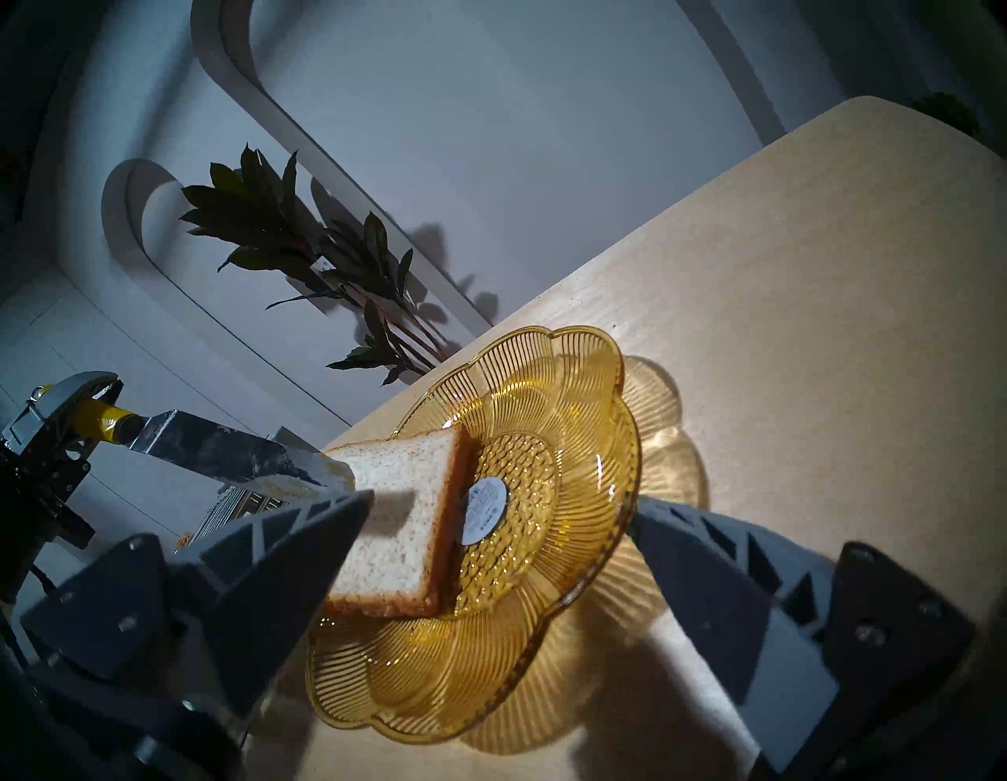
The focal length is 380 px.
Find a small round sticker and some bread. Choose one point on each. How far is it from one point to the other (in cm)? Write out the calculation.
Small round sticker: at (487, 497), depth ≈ 18.5 cm
Bread: at (393, 570), depth ≈ 17.0 cm
Gap across the image ≈ 5.3 cm
Depth gap = 18.5 - 17.0 = 1.5 cm
Total distance = √(gap across the image² + depth gap²) = √(5.3² + 1.5²) = 5.5 cm
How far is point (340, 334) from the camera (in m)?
2.03
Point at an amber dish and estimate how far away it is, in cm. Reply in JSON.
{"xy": [547, 416], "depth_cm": 19.5}
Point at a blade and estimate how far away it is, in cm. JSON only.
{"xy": [249, 462], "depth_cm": 18.8}
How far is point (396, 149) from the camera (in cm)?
141.8
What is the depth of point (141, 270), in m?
1.81
